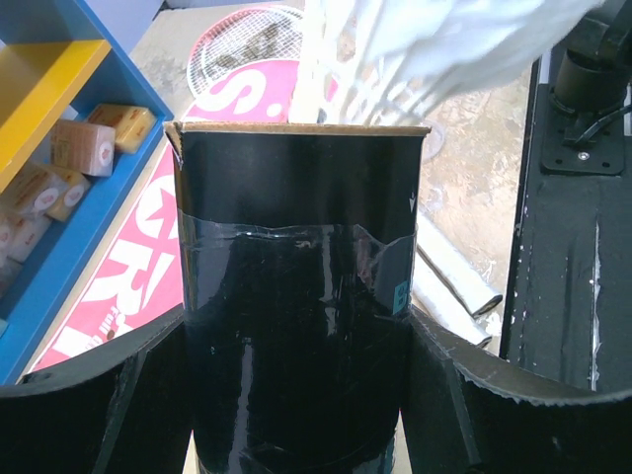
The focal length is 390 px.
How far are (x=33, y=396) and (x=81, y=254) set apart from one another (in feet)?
1.696

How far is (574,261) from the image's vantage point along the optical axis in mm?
339

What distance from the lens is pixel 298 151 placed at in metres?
0.075

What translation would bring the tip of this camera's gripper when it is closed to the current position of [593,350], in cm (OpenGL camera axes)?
(22.3, -6.3, -15.3)

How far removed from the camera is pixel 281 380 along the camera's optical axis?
88mm

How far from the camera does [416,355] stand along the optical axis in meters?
0.108

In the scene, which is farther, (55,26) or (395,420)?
(55,26)

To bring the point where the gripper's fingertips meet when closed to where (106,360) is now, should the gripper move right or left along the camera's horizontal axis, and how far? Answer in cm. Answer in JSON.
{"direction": "left", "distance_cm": 3.8}

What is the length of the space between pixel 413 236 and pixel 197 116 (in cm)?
50.3

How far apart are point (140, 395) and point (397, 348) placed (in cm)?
6.3

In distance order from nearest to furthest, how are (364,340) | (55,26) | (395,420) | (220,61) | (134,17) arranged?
(364,340) < (395,420) < (55,26) < (220,61) < (134,17)

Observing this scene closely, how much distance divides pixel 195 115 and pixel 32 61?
0.215m

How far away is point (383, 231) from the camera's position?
3.40 inches

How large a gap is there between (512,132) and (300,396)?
1.414 ft

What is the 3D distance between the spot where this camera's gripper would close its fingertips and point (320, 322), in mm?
64

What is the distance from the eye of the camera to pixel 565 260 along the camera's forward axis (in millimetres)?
342

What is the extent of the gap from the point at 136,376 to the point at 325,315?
0.144 feet

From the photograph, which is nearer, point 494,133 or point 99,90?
point 494,133

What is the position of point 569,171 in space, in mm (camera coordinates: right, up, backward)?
(244, 68, -377)

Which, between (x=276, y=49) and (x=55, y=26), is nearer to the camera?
(x=55, y=26)

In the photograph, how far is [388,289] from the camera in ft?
0.302

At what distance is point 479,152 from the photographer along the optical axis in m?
0.426

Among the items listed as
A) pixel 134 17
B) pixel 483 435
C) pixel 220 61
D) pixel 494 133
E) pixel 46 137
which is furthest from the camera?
pixel 134 17

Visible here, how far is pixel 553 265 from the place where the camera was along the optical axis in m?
0.343

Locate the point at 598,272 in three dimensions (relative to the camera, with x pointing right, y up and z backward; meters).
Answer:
(0.238, -0.028, -0.328)

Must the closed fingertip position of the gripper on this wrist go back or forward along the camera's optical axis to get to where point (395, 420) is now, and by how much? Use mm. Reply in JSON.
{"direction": "back", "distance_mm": 36}

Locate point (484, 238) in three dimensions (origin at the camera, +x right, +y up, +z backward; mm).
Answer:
(159, 2, -377)
